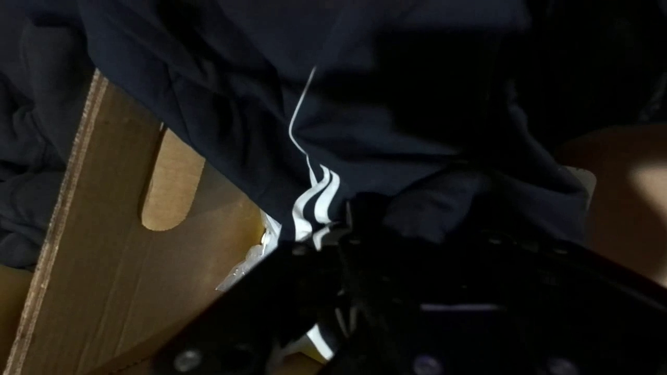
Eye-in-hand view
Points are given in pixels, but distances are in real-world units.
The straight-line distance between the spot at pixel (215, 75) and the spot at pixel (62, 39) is 5.4 inches.
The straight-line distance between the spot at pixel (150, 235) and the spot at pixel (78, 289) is 1.9 inches.
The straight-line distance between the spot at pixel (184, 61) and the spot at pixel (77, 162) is 2.9 inches.
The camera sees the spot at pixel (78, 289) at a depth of 8.1 inches.
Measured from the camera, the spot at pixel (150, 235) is 9.6 inches away.
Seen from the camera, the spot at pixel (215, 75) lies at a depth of 7.8 inches.
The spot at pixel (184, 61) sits 7.4 inches from the camera.
